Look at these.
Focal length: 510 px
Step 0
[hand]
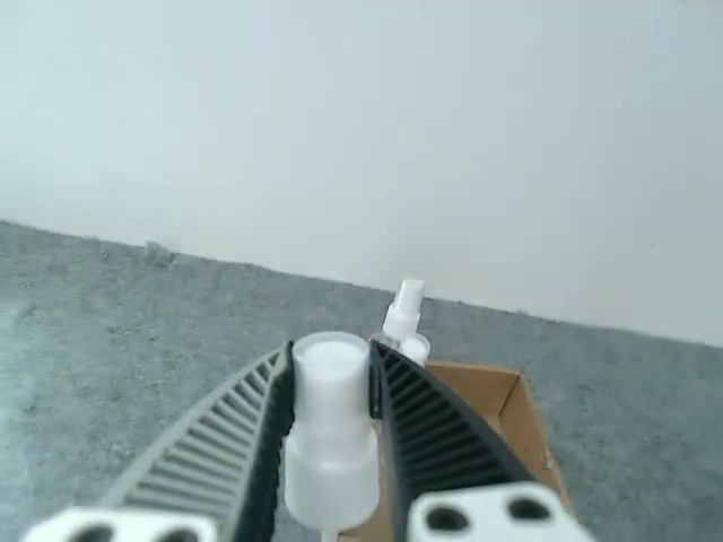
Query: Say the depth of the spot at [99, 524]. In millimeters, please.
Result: Its depth is about 71 mm.
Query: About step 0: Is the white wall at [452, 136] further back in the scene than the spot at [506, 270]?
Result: No.
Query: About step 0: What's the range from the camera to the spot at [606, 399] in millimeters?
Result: Close to 498 mm.
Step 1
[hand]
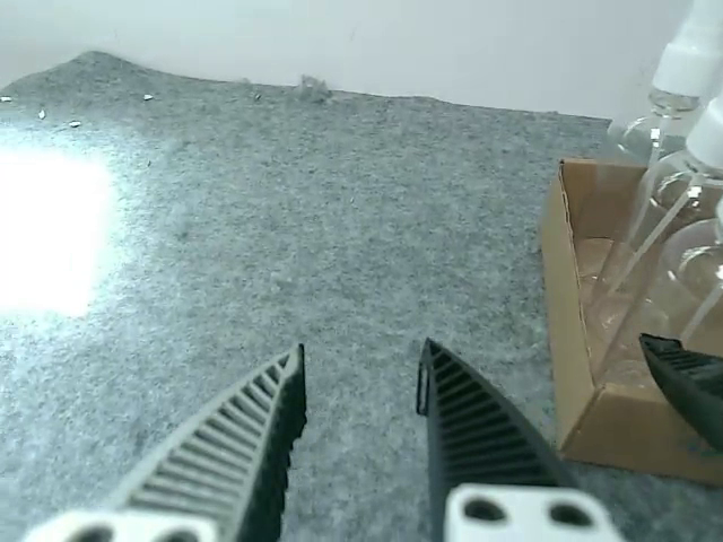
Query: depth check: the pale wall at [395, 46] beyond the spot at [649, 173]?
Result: Yes.
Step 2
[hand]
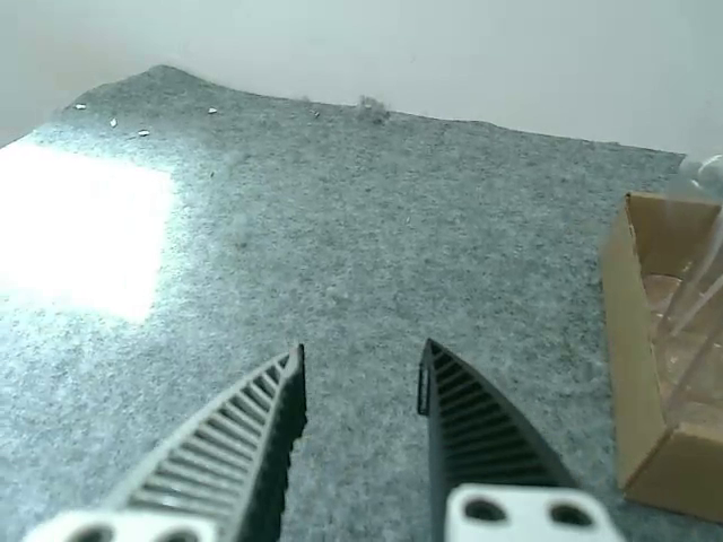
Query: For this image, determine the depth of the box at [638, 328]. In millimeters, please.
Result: About 218 mm from the camera.
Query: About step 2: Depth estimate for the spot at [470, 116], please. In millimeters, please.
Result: 450 mm.
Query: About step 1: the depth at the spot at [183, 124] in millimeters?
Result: Maybe 426 mm.
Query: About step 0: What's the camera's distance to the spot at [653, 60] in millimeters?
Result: About 417 mm.
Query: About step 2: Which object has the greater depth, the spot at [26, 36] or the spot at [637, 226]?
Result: That would be the spot at [26, 36].
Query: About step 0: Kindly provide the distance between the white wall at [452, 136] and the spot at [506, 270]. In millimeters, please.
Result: I get 166 mm.
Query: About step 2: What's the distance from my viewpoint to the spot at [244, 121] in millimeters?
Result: Close to 466 mm.
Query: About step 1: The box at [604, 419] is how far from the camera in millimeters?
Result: The box at [604, 419] sits about 187 mm away.
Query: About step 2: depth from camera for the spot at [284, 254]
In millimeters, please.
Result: That's 325 mm.
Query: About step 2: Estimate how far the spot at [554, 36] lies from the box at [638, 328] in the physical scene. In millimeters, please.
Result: Roughly 266 mm.
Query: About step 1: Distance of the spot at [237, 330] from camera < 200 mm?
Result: No.
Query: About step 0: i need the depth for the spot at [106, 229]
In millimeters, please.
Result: Its depth is about 542 mm.
